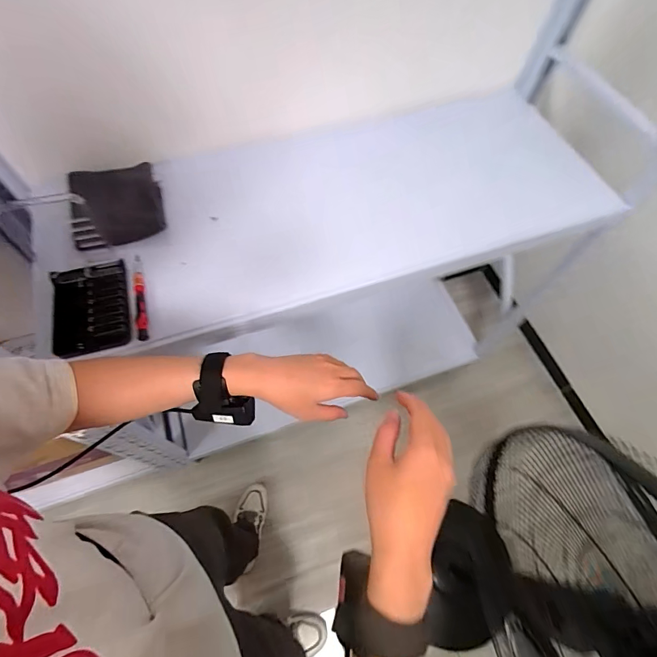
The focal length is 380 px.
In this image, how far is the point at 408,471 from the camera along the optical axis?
323 mm

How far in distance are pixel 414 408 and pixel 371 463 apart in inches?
2.54

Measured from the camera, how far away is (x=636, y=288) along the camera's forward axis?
1148 mm

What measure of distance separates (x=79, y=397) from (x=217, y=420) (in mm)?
146

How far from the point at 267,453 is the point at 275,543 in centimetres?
28.8

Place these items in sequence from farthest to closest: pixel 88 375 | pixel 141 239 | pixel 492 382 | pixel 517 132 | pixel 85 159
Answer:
pixel 492 382, pixel 517 132, pixel 85 159, pixel 141 239, pixel 88 375

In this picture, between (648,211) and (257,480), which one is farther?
(257,480)

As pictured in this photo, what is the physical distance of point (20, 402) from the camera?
1.119ft

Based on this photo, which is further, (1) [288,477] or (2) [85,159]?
(1) [288,477]

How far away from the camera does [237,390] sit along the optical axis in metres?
0.421

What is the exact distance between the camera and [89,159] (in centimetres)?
77.1

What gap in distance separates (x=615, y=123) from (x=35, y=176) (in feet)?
4.273

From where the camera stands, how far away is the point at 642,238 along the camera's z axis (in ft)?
3.504

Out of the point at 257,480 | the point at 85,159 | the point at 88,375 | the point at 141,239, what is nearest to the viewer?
the point at 88,375

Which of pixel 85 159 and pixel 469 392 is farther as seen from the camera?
pixel 469 392

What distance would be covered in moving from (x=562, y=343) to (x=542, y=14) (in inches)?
36.80

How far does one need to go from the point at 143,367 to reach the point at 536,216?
1.123 meters

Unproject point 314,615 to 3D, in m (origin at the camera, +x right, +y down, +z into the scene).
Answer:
(-0.042, 0.861, 1.157)

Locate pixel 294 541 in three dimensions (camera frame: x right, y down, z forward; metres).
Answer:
(-0.115, 0.712, 1.286)

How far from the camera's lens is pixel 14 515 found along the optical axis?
0.262m

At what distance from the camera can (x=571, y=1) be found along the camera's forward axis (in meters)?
0.796

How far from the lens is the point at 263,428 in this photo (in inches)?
50.55

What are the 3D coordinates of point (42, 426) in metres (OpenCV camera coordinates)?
(-0.273, 0.093, 0.362)
